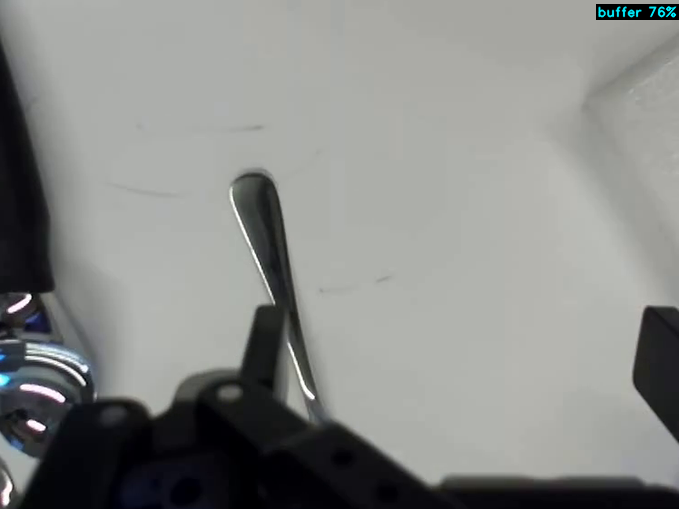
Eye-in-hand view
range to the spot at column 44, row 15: 25.0 cm
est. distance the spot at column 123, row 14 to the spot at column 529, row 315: 20.9 cm
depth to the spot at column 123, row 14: 25.3 cm
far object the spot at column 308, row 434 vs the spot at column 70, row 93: the spot at column 70, row 93
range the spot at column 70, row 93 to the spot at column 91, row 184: 3.6 cm
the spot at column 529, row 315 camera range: 29.8 cm
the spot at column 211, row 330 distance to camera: 28.4 cm
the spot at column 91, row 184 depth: 26.5 cm
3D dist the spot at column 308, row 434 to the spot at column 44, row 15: 21.9 cm
